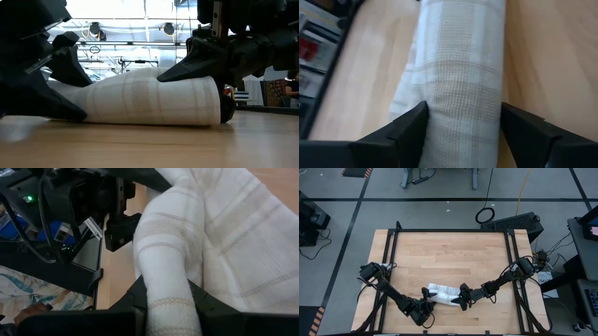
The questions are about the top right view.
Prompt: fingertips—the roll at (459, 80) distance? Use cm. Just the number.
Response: 2.6

